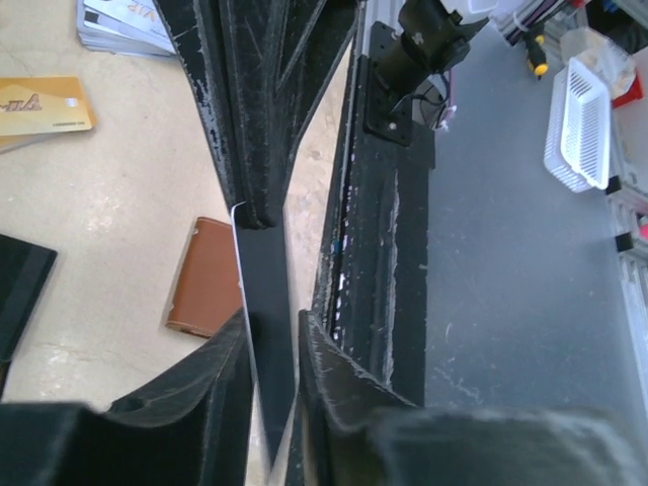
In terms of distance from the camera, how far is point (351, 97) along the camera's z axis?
0.562 meters

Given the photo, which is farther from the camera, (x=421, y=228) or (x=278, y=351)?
(x=421, y=228)

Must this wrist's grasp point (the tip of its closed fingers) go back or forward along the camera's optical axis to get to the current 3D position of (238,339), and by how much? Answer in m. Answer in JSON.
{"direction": "back", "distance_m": 0.037}

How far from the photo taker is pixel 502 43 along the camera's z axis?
0.799m

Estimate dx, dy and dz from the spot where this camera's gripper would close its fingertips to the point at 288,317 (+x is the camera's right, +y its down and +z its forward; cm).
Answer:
(0.5, -0.3, -1.4)

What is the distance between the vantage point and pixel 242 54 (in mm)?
102

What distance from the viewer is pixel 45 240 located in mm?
332

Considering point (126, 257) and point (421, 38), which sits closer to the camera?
point (126, 257)

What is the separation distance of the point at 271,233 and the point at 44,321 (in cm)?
27.6

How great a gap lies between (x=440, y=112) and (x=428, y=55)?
0.126 m

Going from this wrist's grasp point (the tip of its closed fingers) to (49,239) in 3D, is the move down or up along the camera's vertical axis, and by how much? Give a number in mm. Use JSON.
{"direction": "up", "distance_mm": 28}

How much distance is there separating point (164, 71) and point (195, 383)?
0.434 m

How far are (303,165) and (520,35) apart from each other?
1.927 feet

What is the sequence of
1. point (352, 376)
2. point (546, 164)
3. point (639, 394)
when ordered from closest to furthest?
point (352, 376) < point (639, 394) < point (546, 164)

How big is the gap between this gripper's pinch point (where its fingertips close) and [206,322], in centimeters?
22.5

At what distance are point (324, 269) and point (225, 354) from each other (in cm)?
35.8

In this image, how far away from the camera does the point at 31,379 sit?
0.976 ft

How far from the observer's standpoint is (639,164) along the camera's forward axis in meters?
2.490

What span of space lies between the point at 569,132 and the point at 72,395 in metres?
0.780

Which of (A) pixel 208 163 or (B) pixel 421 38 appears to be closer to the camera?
(A) pixel 208 163

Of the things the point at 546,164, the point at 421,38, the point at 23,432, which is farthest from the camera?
the point at 546,164

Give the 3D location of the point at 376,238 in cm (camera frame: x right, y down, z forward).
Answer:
(5.8, -0.5, 49.7)

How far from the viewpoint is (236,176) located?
117 mm

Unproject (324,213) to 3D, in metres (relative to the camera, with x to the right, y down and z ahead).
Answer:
(0.000, -0.033, 0.480)

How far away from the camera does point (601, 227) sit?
74.3 centimetres

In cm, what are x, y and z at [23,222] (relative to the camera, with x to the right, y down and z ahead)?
(-23.8, -1.6, 32.8)

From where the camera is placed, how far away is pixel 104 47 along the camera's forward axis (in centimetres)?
41.1
